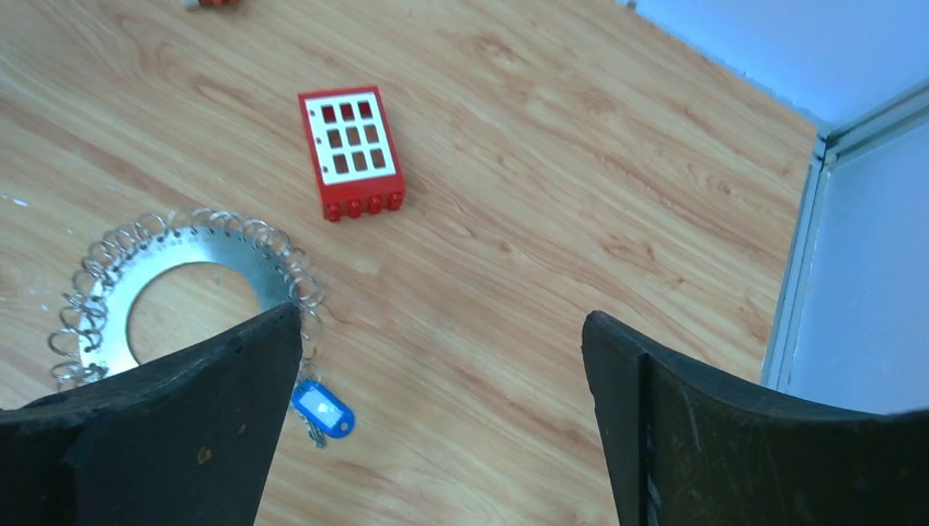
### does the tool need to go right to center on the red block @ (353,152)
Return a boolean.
False

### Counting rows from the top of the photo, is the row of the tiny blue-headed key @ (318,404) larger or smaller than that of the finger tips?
Larger

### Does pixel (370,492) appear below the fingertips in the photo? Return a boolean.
True

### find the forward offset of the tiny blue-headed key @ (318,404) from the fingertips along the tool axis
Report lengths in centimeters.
4.9 centimeters

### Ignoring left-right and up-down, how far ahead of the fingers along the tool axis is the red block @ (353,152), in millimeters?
210 millimeters

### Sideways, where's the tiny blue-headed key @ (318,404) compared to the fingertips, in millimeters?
Left by 92 millimeters

